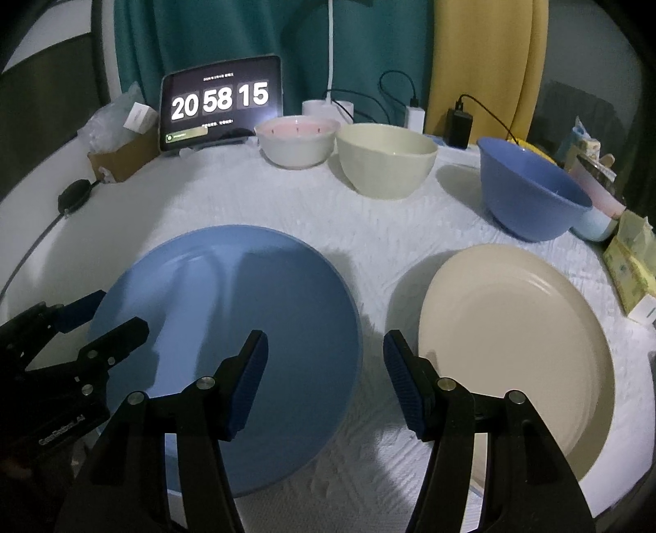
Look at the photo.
what is distance of the cream bowl at x=385, y=160 to the camera
Roughly is fine.
223 millimeters
Estimate the distance from the camera to the point at x=412, y=191. Roughly is fine.
275 millimeters
When you look at this picture and think about how far things are from the camera, which would you say is nearer, the blue bowl at x=529, y=192 or the clock at x=221, y=102?
the blue bowl
The cream plate at x=512, y=348 is how far from the camera? Roughly is fine.
145 millimeters
